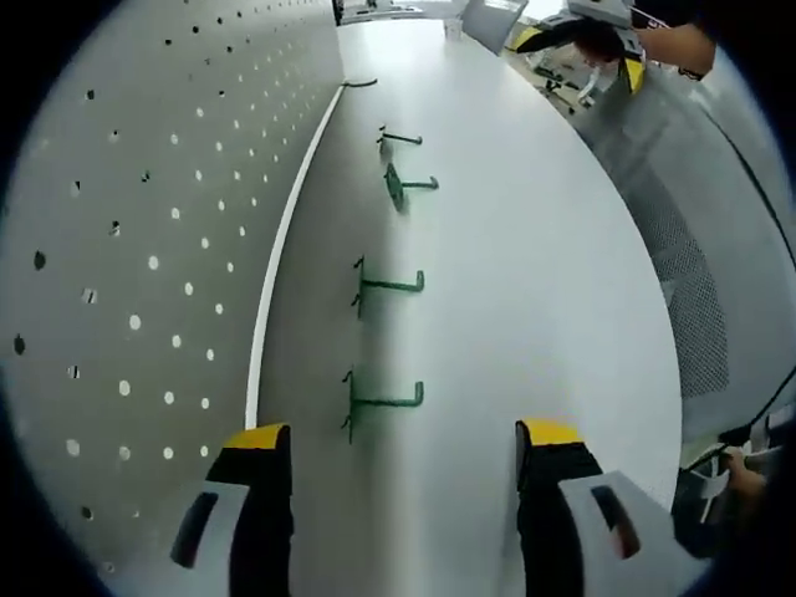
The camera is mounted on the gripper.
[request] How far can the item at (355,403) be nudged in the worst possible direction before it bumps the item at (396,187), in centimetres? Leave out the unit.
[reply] 12.7
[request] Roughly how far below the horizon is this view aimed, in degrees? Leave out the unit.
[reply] 66
